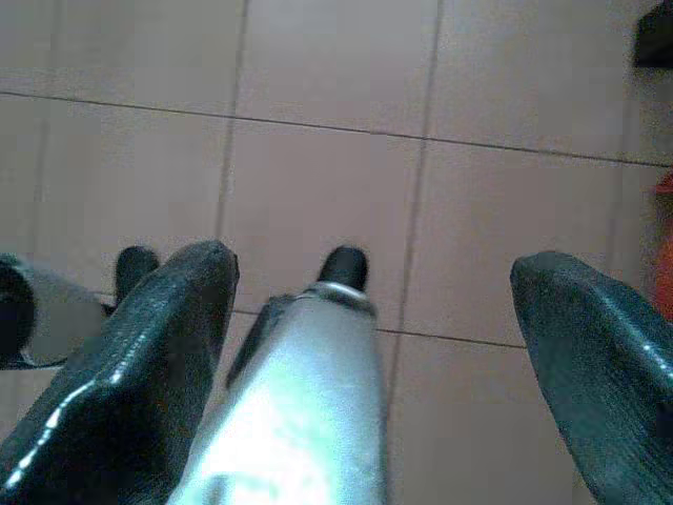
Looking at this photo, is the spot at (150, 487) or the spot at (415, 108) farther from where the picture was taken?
spot at (415, 108)
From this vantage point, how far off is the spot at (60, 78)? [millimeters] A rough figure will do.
656
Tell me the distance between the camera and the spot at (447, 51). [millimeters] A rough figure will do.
647
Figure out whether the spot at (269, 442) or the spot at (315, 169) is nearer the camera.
spot at (269, 442)
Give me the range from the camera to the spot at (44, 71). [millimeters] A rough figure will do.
656
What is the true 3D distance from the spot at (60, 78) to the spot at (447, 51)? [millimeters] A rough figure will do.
597
